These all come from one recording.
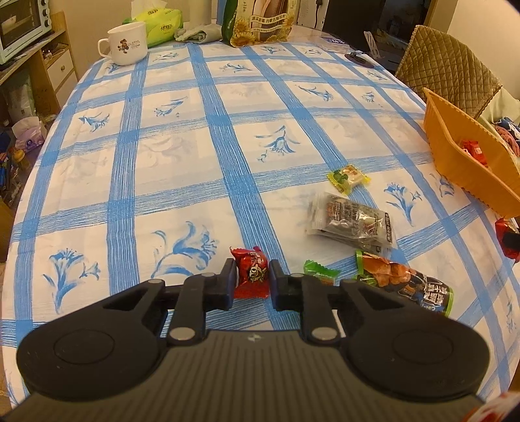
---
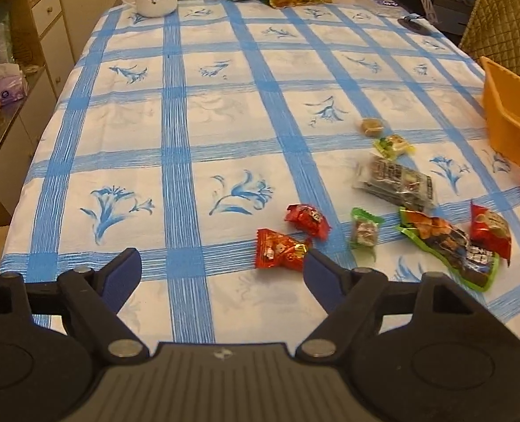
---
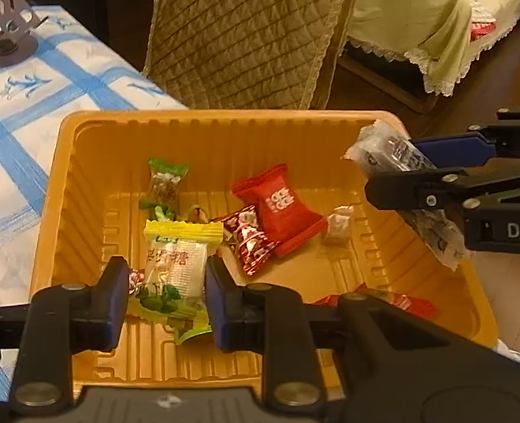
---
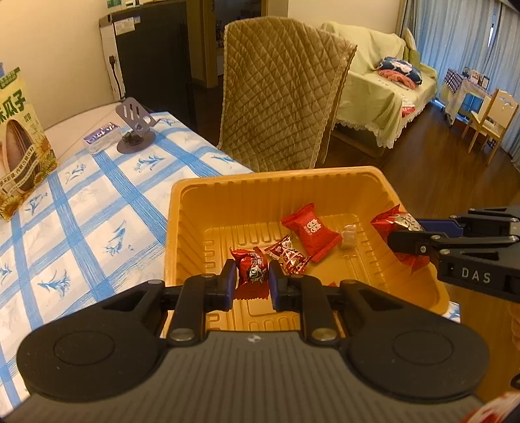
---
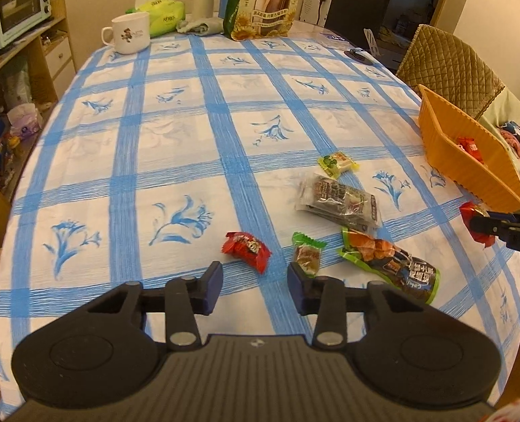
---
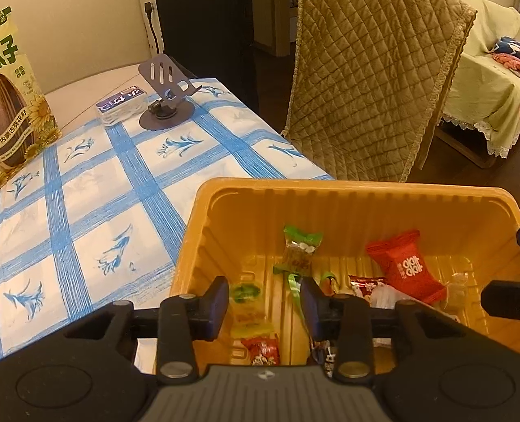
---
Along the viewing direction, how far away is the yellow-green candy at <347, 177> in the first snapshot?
roughly 23.7 cm
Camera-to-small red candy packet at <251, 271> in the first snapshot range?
roughly 14.3 cm
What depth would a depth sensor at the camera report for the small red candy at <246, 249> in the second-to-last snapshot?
roughly 18.5 cm
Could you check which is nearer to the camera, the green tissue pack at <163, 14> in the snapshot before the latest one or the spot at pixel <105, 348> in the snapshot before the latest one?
the spot at pixel <105, 348> in the snapshot before the latest one
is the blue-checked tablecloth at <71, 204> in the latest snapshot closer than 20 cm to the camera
no
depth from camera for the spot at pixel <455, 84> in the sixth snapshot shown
roughly 128.4 cm
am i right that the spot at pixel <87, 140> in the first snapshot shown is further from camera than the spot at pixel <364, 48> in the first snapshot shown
no
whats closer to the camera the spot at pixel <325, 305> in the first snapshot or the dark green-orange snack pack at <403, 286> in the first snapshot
the spot at pixel <325, 305> in the first snapshot
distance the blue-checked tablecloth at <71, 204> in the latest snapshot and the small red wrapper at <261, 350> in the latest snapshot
roughly 28.0 cm
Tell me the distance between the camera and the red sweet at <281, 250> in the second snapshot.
roughly 23.7 cm
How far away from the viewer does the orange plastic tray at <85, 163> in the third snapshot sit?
roughly 29.8 cm
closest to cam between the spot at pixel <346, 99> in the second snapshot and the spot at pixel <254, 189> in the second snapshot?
the spot at pixel <254, 189> in the second snapshot
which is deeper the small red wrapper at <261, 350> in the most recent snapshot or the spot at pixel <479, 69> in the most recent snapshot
the spot at pixel <479, 69> in the most recent snapshot
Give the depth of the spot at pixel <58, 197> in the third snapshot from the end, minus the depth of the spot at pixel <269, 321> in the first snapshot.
17.9 cm
